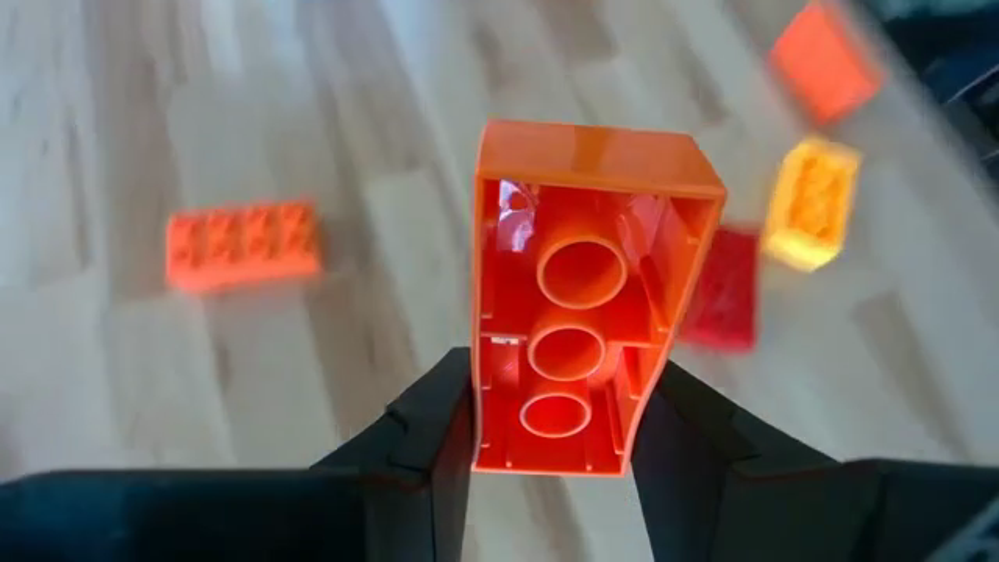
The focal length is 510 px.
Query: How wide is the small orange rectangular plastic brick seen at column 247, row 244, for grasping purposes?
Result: 3.5 cm
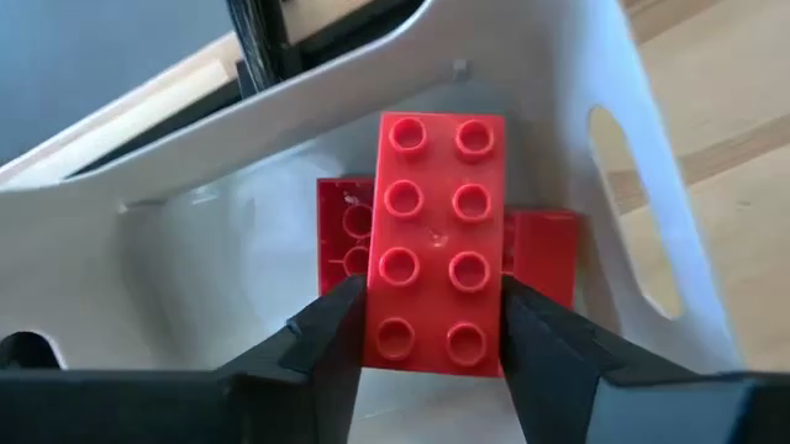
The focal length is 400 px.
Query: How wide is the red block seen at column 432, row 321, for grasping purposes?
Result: 3.2 cm
